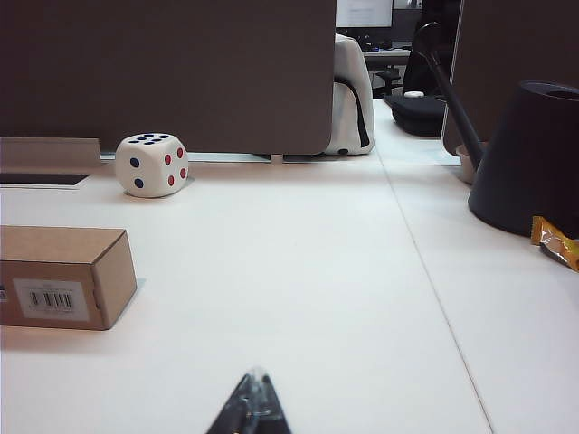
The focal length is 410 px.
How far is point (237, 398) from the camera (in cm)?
29.4
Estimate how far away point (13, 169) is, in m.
0.75
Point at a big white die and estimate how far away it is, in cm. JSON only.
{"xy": [151, 165], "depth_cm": 60.0}
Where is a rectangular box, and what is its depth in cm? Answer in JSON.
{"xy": [67, 278], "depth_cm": 33.9}
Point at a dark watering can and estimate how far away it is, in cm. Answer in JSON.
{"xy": [527, 174], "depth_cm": 50.2}
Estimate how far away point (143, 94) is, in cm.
72.5
